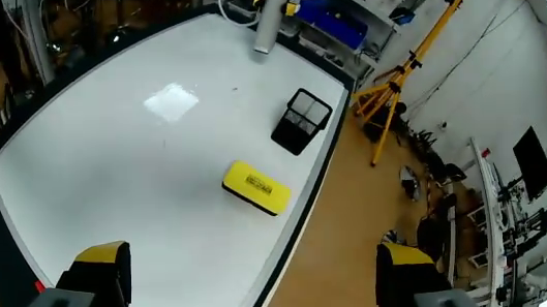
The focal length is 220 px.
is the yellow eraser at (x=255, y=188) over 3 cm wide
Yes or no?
yes
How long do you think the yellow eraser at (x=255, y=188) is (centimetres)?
11.1 cm
